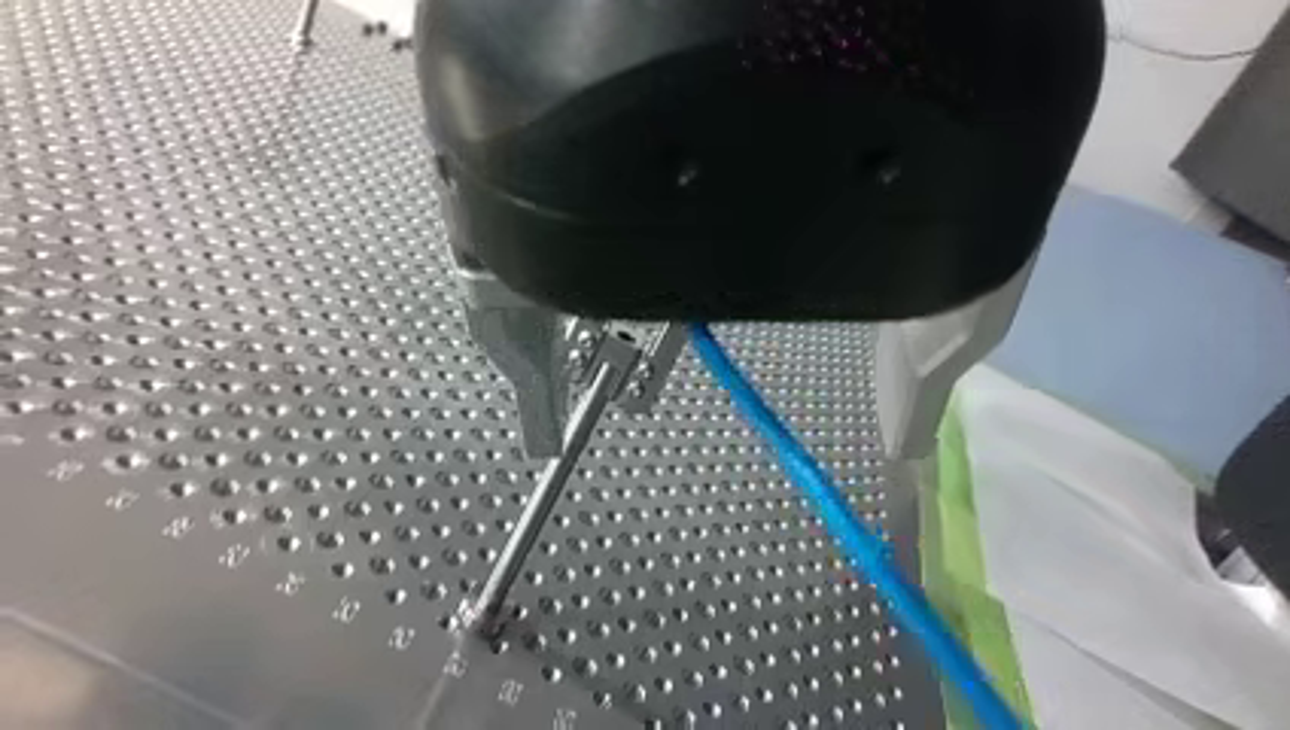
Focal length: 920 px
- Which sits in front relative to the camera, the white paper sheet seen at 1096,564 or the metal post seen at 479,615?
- Closer: the metal post
